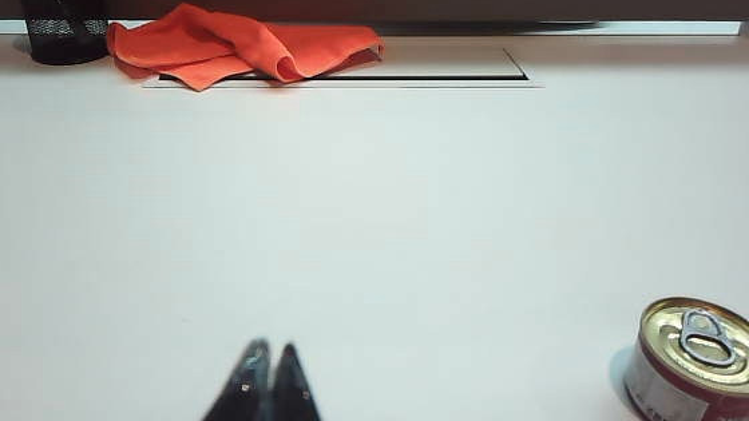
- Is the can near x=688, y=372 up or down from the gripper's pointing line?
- Down
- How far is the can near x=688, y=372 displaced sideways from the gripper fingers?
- Right 0.154 m
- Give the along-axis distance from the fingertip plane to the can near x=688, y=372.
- 0.106 m
